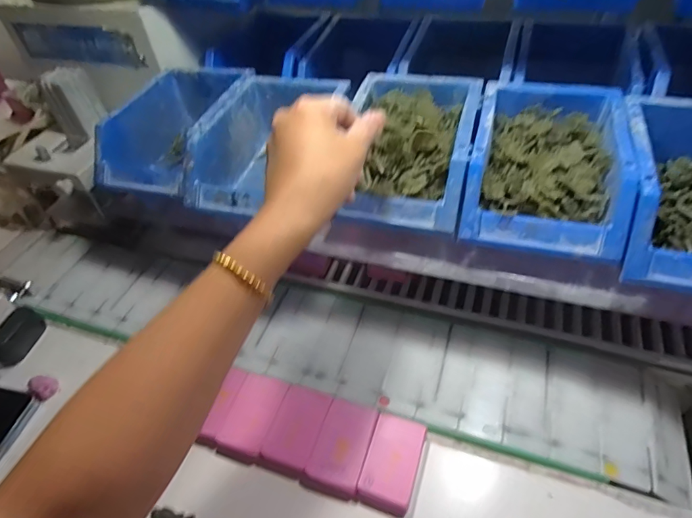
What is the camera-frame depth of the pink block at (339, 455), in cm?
38.0
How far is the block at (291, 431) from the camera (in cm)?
39.2
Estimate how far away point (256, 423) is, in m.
0.395
